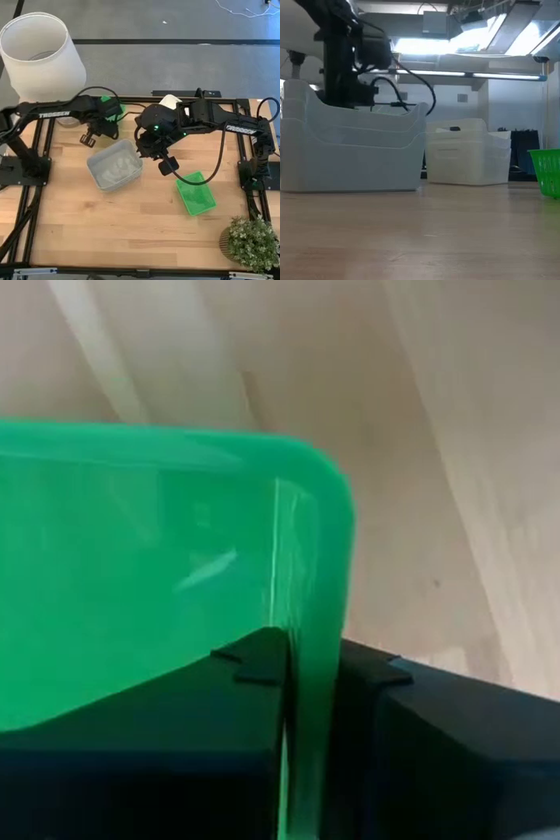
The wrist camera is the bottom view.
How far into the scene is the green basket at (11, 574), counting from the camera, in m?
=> Around 0.191m
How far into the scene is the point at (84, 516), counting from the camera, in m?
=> Around 0.184m
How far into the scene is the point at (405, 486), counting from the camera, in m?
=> Around 0.192m
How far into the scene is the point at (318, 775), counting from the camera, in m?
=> Around 0.081m
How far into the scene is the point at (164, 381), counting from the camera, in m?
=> Around 0.190m
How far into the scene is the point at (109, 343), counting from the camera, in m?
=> Around 0.187m
